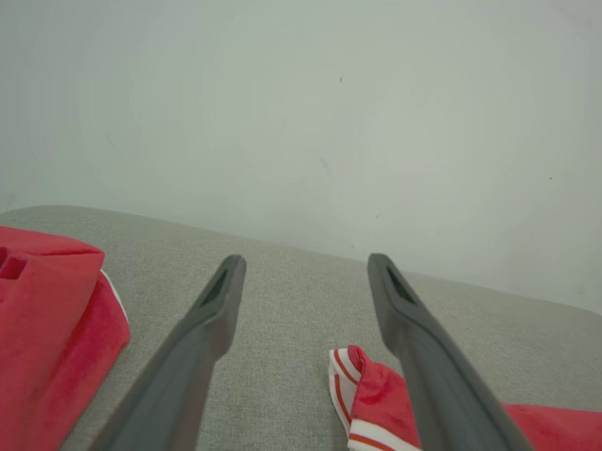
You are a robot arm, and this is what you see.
What's the depth of point (77, 104) in this frame? Tell me briefly. Roughly 54.2 cm.
which one is more distant point (368, 41) or point (49, 334)
Tell me briefly. Looks like point (368, 41).
Compare point (71, 339) with point (597, 60): which one is closer to the camera? Tell me briefly. Point (71, 339) is closest.
How far back from the lens is point (426, 165)? Tell me briefly. Point (426, 165) sits about 66.4 cm away.
How far is point (447, 38) from where the picture was taken? Tell me briefly. About 55.8 cm.
What distance separates point (597, 60) from point (447, 38)? Tell me briefly. My estimate is 34.3 cm.
What is the true 3D distance from point (49, 334) to point (368, 41)? Tell me briefly. It comes to 60.7 cm.
how far is it point (71, 339) to point (426, 165)
Tell me briefly. My estimate is 66.3 cm.
